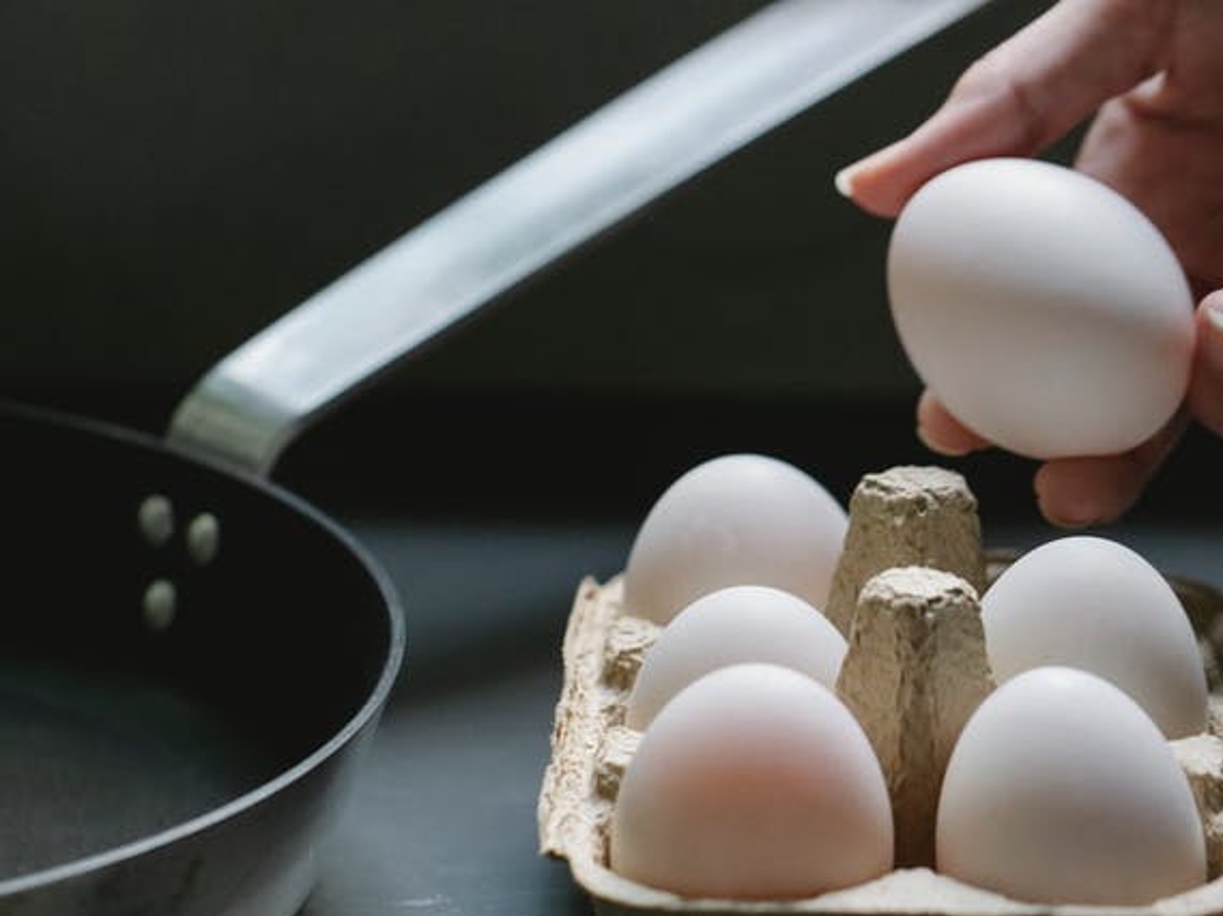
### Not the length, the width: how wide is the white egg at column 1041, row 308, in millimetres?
46 mm.

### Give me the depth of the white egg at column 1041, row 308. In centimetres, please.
68.7 cm.

